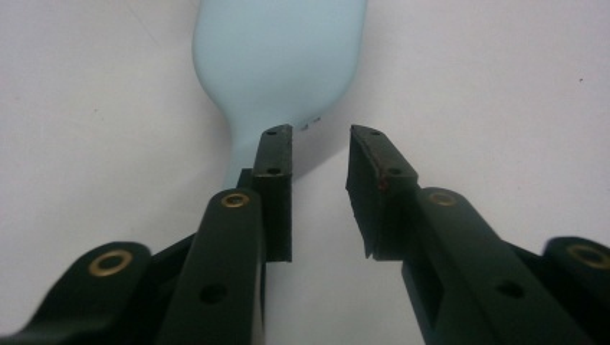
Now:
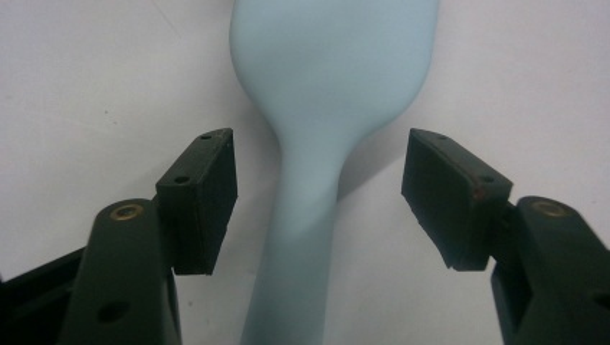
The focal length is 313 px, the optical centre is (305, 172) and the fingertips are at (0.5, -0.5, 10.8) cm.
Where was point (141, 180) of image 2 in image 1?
[123, 168]
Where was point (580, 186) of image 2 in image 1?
[507, 174]
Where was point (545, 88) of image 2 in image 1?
[475, 89]
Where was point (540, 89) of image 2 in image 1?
[470, 90]
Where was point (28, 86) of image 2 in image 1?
[32, 89]
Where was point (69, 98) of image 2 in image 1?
[66, 99]
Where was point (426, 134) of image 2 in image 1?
[362, 129]
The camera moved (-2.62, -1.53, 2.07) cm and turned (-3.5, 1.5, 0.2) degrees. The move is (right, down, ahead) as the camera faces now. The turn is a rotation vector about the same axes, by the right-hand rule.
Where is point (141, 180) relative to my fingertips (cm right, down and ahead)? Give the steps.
Match in image 1: (123, 168)
Lens distortion: small
Without the rotation = (123, 168) rotated by (3.5, -1.5, -0.2) degrees = (111, 149)
Shift in y = 149 − 180 = -31 px
Pixels from centre = 149 − 172 = -23 px
Depth = (focal length × move down − pixels from centre × move ahead) ÷ shift = (313 × (-1.53) − (-23) × 2.07) ÷ (-31) = (-478.89 − (-47.61)) ÷ (-31) = -431.28 ÷ (-31) = 13.9 cm
Right of the camera = (x − centre x) × depth ÷ focal length = (141 − 305) × 13.9 ÷ 313 = -7.3 cm
Down from the camera = (y − centre y) × depth ÷ focal length = (180 − 172) × 13.9 ÷ 313 = 0.4 cm
From the fingertips = (right, down, depth) − fingertips = (-7.3, 0.4, 13.9) − (0.5, -0.5, 10.8) = (-7.8, 0.9, 3.1) cm
Between the fingers? no
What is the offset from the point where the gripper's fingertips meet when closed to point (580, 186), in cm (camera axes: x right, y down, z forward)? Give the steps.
Match in image 1: (507, 174)
Lens distortion: small
Without the rotation = (507, 174) rotated by (3.5, -1.5, -0.2) degrees = (496, 154)
Shift in x = 496 − 580 = -84 px
Pixels from centre = 496 − 305 = 191 px
Depth = (focal length × move right − pixels from centre × move ahead) ÷ shift = (313 × (-2.62) − 191 × 2.07) ÷ (-84) = (-820.06 − 395.37) ÷ (-84) = -1215.43 ÷ (-84) = 14.5 cm
Right of the camera ≈ 12.9 cm
Down from the camera ≈ 0.6 cm
From the fingertips = (right, down, depth) − fingertips = (12.9, 0.6, 14.5) − (0.5, -0.5, 10.8) = (12.4, 1.1, 3.7) cm
Between the fingers? no
